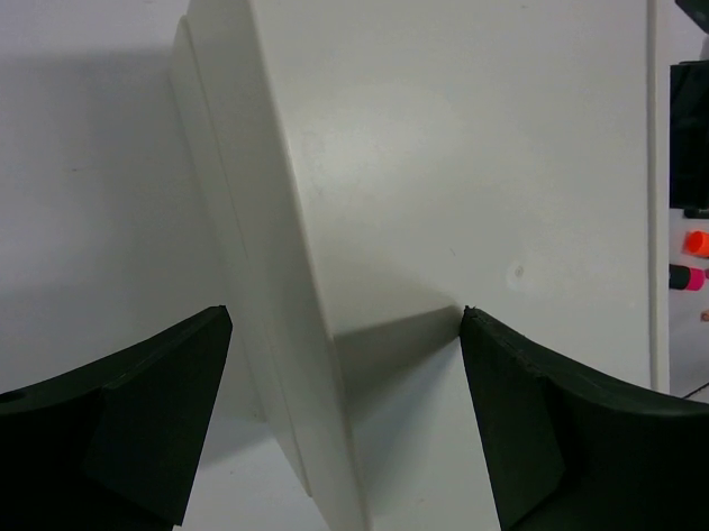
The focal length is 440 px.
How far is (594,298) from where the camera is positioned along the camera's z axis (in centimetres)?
17.9

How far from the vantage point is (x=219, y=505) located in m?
0.289

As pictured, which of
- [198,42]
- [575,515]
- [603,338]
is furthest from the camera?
[603,338]

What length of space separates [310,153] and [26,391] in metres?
0.079

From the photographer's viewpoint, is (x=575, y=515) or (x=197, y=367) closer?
(x=575, y=515)

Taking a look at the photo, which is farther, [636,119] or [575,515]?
[636,119]

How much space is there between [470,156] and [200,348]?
10.0 centimetres

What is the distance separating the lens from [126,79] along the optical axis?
0.753 feet

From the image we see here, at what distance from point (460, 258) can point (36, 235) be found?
21.2cm

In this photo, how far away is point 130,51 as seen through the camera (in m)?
0.229

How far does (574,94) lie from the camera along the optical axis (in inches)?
6.16

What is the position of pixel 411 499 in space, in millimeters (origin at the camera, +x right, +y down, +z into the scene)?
(20, 81, 152)

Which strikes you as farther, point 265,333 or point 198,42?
point 265,333

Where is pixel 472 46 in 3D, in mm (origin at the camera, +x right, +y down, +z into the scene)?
(36, -68, 135)

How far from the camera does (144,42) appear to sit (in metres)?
0.230

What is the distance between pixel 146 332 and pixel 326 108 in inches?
7.66

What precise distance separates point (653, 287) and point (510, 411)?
5.53 inches

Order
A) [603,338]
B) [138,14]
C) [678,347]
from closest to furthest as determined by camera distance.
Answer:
[603,338] < [138,14] < [678,347]

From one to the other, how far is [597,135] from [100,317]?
0.256 meters

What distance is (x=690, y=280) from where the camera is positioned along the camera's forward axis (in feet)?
1.566

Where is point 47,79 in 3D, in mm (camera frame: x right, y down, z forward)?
(-150, -91, 216)

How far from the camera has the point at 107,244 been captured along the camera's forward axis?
238 mm

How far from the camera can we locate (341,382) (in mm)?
130
